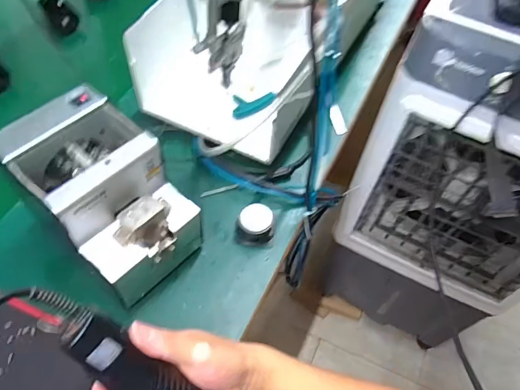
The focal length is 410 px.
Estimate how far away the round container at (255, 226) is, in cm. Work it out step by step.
Opposite edges: (256, 202), (256, 244)
Real span ≈ 5.5 cm
Span in pixels = 244 - 202 = 42 px
Distance from the camera = focal length · real span / span in pixels = 410 · 5.5 / 42 = 53.7 cm
